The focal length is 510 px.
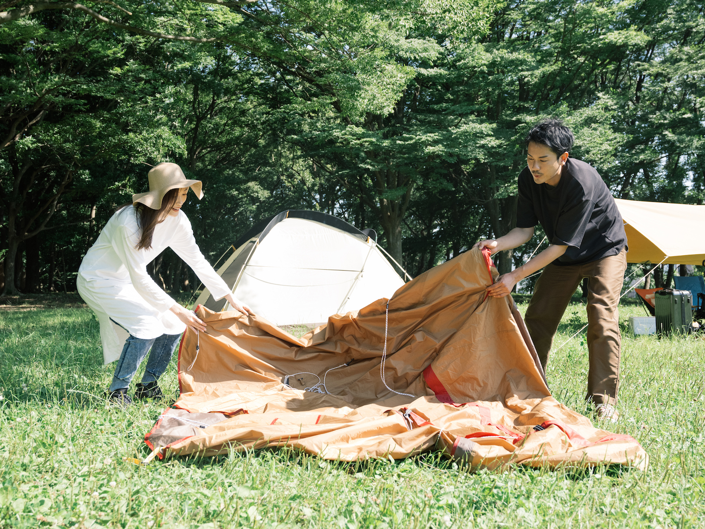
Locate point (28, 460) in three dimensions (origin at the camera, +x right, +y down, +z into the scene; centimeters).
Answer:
(-121, 73, 187)

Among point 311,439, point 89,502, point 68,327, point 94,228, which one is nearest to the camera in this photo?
point 89,502

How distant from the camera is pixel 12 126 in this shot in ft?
32.1

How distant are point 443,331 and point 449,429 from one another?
855 mm

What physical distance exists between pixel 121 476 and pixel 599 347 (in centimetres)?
237

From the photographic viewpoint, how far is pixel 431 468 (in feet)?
6.42

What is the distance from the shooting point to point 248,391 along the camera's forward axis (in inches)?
116

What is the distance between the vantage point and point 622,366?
3.83 m

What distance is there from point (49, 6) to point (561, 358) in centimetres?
598

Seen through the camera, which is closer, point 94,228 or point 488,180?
point 488,180

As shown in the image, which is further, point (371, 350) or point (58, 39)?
point (58, 39)

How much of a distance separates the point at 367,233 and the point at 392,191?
20.7 ft

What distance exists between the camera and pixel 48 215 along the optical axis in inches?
514

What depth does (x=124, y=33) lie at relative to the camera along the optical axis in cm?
968

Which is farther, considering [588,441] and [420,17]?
[420,17]

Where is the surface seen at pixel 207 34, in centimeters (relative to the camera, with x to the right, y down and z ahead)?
(-204, -325, 711)

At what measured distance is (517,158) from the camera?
1179cm

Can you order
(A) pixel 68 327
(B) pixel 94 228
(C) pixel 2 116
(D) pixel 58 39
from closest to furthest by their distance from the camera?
(A) pixel 68 327, (D) pixel 58 39, (C) pixel 2 116, (B) pixel 94 228

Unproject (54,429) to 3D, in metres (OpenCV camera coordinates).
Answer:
(-1.31, 0.72, 2.20)

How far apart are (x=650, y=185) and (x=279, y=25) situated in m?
11.7

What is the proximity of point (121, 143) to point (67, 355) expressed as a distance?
25.9 feet

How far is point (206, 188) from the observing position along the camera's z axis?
51.9ft

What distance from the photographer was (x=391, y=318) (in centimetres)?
315
